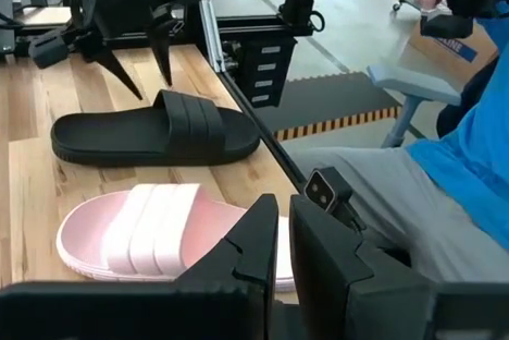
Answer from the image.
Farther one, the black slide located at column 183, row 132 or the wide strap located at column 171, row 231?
the black slide
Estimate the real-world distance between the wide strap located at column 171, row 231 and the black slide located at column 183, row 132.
14.5 centimeters
